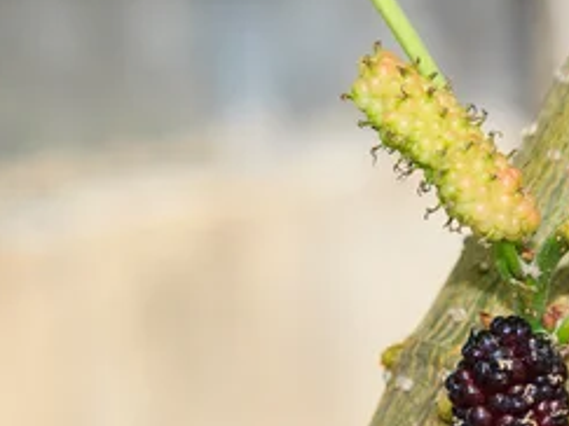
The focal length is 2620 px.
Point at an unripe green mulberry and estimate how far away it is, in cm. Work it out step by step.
Position in the image: (446, 148)
Edge pixels: (361, 59), (528, 235)
Size in the image = sqrt((528 - 361)**2 + (235 - 59)**2) = 243 px
Real size ~ 2.1 cm
Depth = focal length * real size / size in the image = 2620 * 2.1 / 243 = 22.6 cm
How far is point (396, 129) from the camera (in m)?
0.226
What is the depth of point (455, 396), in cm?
23.8
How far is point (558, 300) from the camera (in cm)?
24.6
